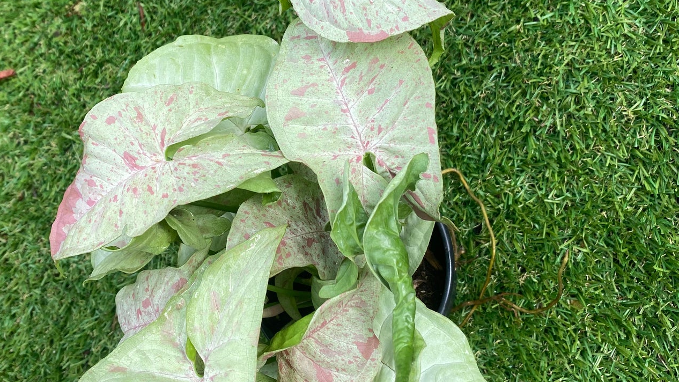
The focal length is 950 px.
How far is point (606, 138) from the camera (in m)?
0.712
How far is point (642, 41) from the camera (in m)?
0.709
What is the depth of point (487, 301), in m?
0.723
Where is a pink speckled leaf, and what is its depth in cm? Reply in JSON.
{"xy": [145, 165], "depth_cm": 48.7}
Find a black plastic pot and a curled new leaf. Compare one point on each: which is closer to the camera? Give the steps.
Black plastic pot: at (423, 280), depth ≈ 65.5 cm
Curled new leaf: at (396, 278), depth ≈ 44.8 cm
Compare the depths: 44.8 < 65.5
Answer: curled new leaf
